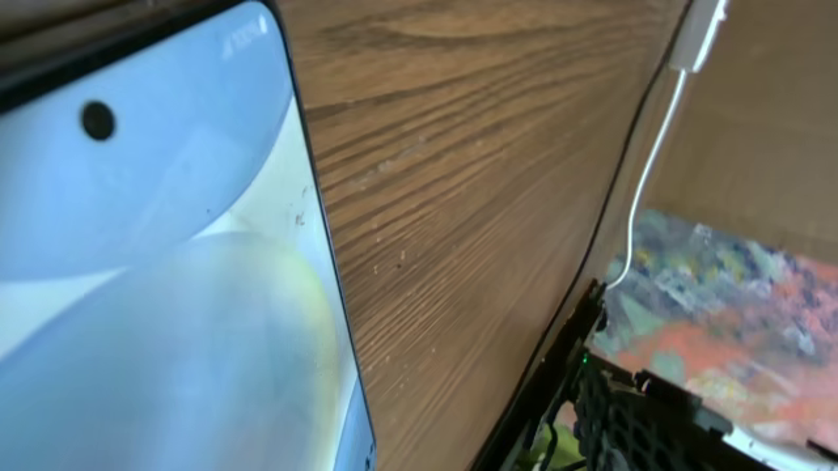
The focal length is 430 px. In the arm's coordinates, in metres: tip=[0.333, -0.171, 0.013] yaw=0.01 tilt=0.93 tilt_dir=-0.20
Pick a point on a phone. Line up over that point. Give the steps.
Phone: at (178, 365)
Where the gripper would land: (327, 325)
Offset right in the picture ≈ -0.035 m
Offset up in the picture ≈ 0.022 m, ignoring height (the point only appears below the landing spot because of the viewpoint)
Picture right, in the arm's axes = (cos(yaw), sin(yaw)) = (cos(0.01), sin(0.01)) = (1.000, 0.010)
Picture up, in the arm's axes = (-sin(yaw), cos(yaw)) = (-0.010, 1.000)
Move = offset right × picture right + offset up × picture up = -0.035 × (1.000, 0.010) + 0.022 × (-0.010, 1.000) = (-0.035, 0.022) m
Goal = tip + move = (0.333, -0.171) + (-0.035, 0.022) = (0.298, -0.149) m
Length of the move = √((-0.035)² + 0.022²) = 0.041 m
Lined up to begin with (within 0.02 m)? 0.041 ≥ 0.02, so no
